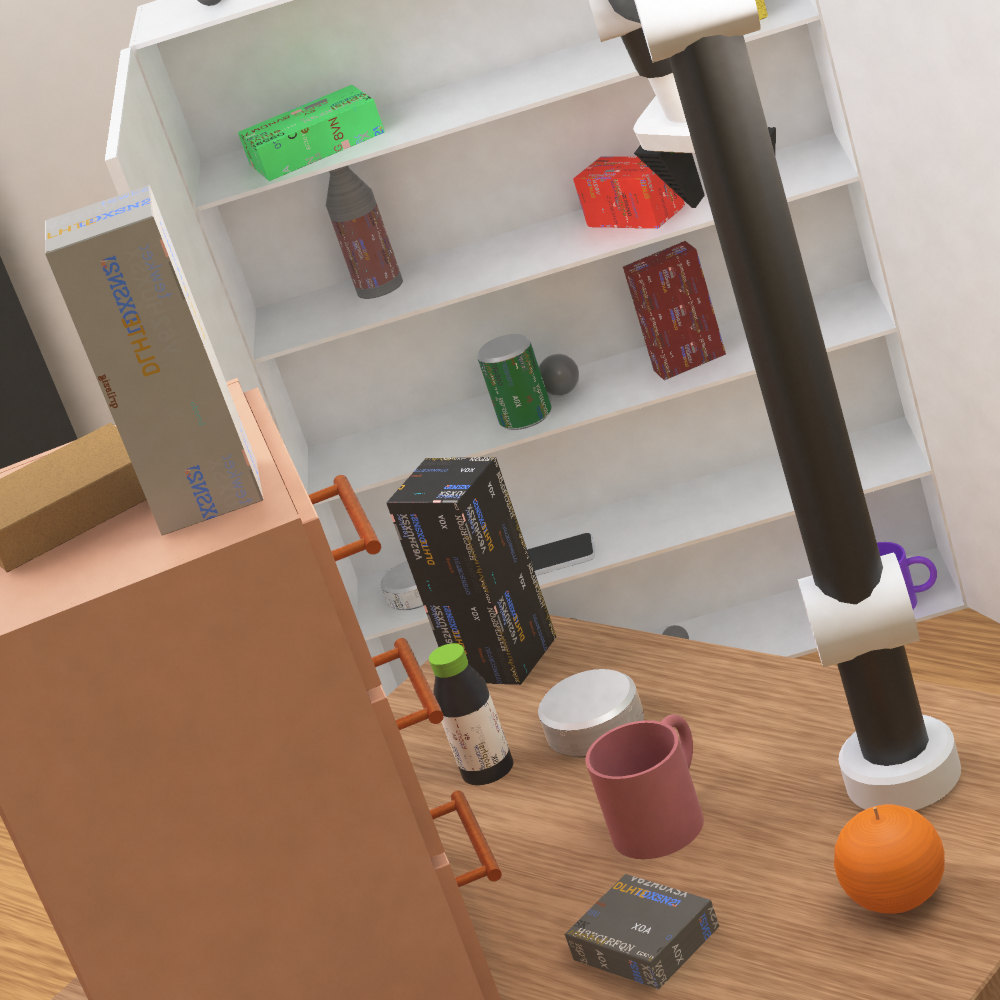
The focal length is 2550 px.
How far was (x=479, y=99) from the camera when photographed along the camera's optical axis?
3231mm

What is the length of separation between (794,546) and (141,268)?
2.172 m

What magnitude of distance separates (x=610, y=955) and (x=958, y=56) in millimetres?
1427

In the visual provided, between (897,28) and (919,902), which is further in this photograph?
(897,28)

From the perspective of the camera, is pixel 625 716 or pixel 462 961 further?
pixel 625 716

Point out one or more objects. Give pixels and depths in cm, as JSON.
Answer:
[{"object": "can", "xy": [587, 709], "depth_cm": 211.2}]

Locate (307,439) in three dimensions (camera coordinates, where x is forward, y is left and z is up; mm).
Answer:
(3536, 267, 84)

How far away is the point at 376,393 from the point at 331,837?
180.5cm

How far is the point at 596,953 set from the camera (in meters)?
1.860

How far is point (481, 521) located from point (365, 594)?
4.663 ft

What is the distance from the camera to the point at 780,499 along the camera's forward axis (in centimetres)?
348.1

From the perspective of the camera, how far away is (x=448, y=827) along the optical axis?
82.11 inches

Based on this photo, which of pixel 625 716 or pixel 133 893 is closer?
pixel 133 893

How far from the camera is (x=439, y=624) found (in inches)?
88.47

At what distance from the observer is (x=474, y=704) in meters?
2.090

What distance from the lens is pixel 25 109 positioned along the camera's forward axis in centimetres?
420.6

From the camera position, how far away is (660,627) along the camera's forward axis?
12.176ft

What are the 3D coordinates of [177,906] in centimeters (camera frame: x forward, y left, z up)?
(173.8, 22.0, -27.8)
